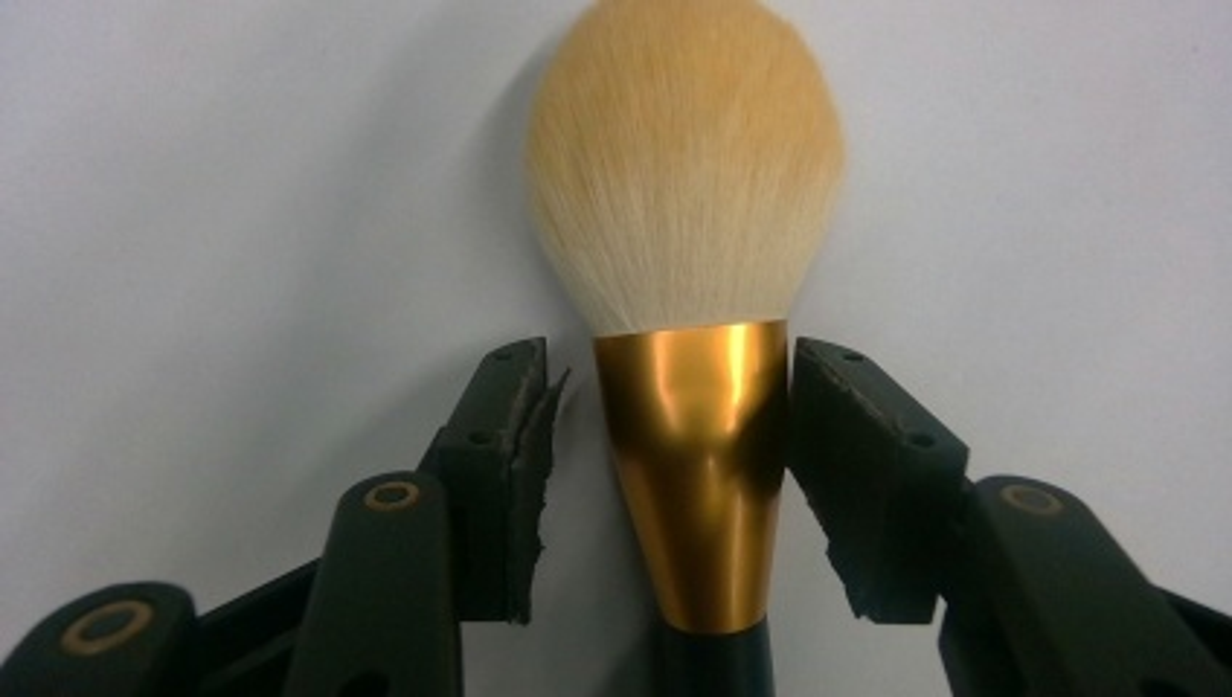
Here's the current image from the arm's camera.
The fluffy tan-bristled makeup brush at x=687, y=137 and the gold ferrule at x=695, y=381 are 3.3 centimetres apart.
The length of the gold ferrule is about 4.6 centimetres.
